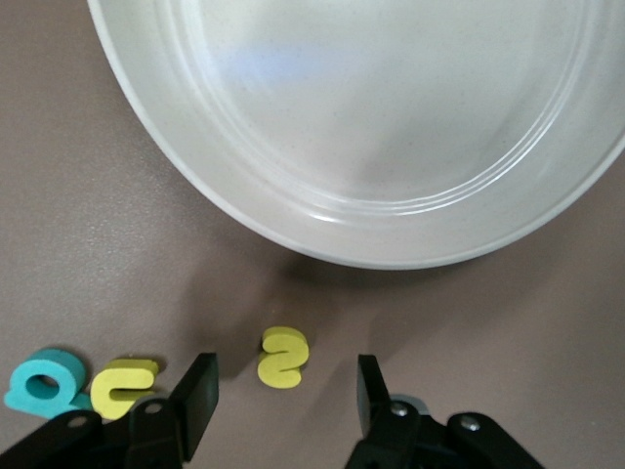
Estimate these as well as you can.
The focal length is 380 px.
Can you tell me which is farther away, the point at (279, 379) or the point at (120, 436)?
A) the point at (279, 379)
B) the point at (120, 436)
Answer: A) the point at (279, 379)
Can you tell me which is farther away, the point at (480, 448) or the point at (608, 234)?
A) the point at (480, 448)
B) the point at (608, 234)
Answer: B) the point at (608, 234)
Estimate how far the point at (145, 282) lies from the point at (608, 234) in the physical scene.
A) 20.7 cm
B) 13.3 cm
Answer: A) 20.7 cm
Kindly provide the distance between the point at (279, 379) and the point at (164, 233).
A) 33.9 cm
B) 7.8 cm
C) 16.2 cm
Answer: B) 7.8 cm
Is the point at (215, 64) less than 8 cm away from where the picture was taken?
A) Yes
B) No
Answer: B) No
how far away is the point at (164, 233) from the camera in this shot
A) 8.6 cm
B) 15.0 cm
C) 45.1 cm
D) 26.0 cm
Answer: B) 15.0 cm
